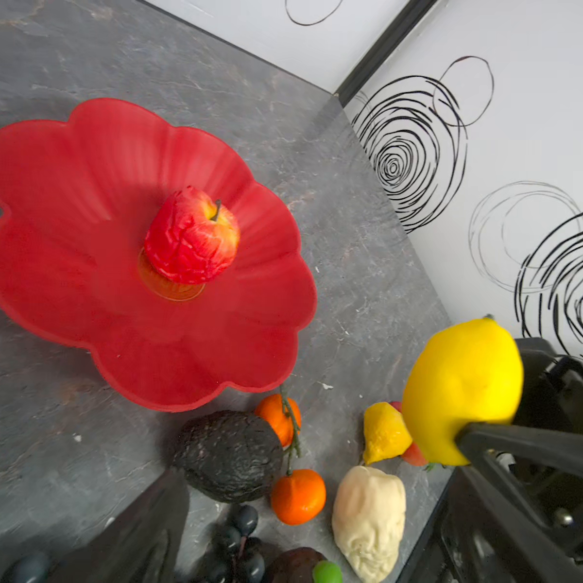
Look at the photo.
Prompt: Towing the small yellow fruit at (383, 431) and the big yellow lemon at (463, 389) away from the lens together, is the small yellow fruit at (383, 431) the trailing one?
A: no
B: yes
Response: A

Prompt: If you index the photo as a matrix with rows counted from the top, does the red apple at (191, 242) sit in an earlier row than the small yellow fruit at (383, 431)?
A: yes
B: no
Response: A

Prompt: To give the red apple at (191, 242) more sideways clearance from the big yellow lemon at (463, 389), which way should the red apple at (191, 242) be slid in the image, right or left?
A: right
B: left
Response: B

Prompt: If the big yellow lemon at (463, 389) and the small yellow fruit at (383, 431) were slid sideways until both sat on one line of sight from the camera, which would be hidden behind the other, the big yellow lemon at (463, 389) or the small yellow fruit at (383, 431)?
A: the big yellow lemon
B: the small yellow fruit
Response: B

Prompt: Plotting raw top-origin pixel (x, y) centers on a standard y-up chart, which point sits nearer the chart's top, the red apple at (191, 242) or the small yellow fruit at (383, 431)?
A: the red apple
B: the small yellow fruit
Response: B

Prompt: For the small yellow fruit at (383, 431) to come early in a sideways sweep across the picture, which side should the sweep start on, right or left?
A: left
B: right
Response: B

